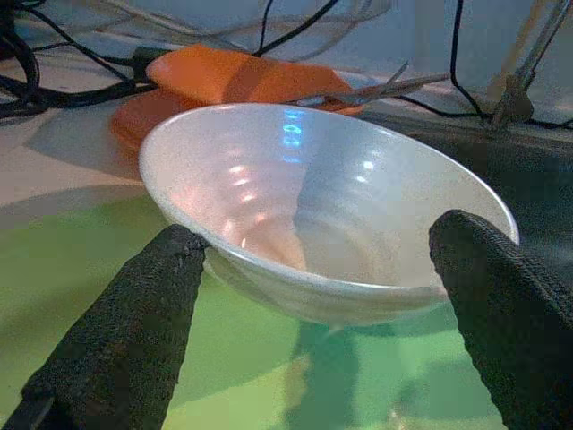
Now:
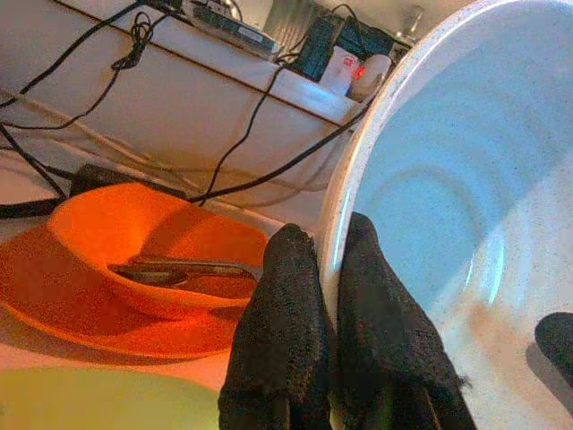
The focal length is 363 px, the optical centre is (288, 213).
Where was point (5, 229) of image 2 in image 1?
[100, 113]
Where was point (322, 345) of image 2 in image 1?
on the gripper
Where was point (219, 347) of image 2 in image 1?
hidden
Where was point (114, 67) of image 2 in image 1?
out of view
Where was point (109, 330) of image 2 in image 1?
hidden
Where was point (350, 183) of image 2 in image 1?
moved
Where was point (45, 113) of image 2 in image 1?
[81, 0]
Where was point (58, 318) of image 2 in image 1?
hidden
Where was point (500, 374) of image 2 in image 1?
out of view
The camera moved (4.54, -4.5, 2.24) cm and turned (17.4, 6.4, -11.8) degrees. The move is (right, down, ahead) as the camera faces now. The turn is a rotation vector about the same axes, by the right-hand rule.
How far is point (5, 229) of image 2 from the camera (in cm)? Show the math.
Same point in image 1: (100, 113)
Lens distortion: small
Corrected for the turn = (100, 113) rotated by (-17.4, -6.4, 11.8) degrees = (71, 182)
Disparity in x = 71 - 5 = 66 px
Pixels from centre = 71 - 288 = -217 px
Depth = (focal length * move right - pixels from centre * move ahead) / disparity = (363 * 4.54 - (-217) * 2.24) / 66 = (1648.02 - (-486.08)) / 66 = 2134.1 / 66 = 32.3 cm
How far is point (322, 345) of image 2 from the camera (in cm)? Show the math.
Same point in image 1: it moves with the camera, so can't triangulate
Estimated depth ~ 5.9 cm
